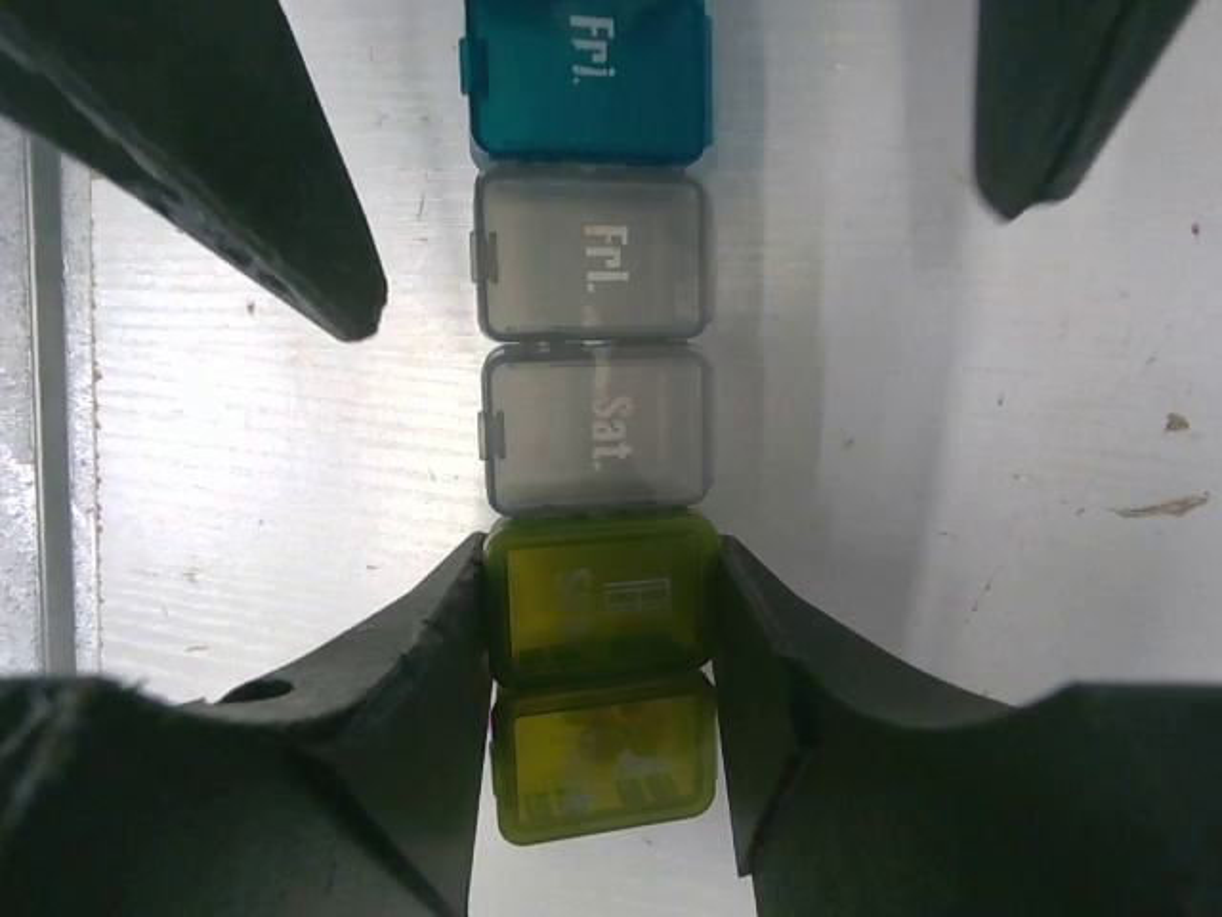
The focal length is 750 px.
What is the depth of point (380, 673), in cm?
8.0
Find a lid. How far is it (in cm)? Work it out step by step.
Location: (579, 81)
Endpoints: (463, 82), (709, 82)
Size in the image = 709 − 463 = 246 px
Actual size ≈ 3.9 cm
Distance from the camera = focal length × actual size / size in the image = 750 × 3.9 / 246 = 11.9 cm
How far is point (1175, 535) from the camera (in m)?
0.14
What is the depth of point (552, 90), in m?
0.12
